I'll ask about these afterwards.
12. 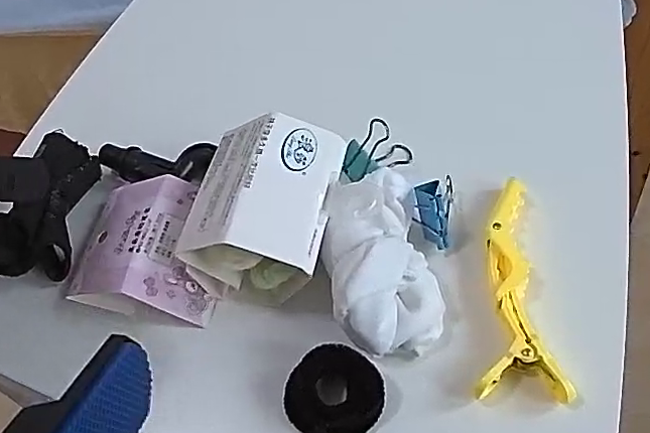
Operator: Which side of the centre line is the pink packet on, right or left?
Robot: left
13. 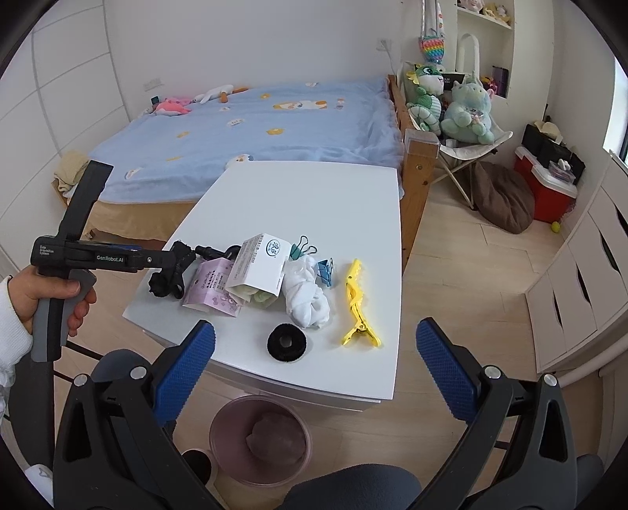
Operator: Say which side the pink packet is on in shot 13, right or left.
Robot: left
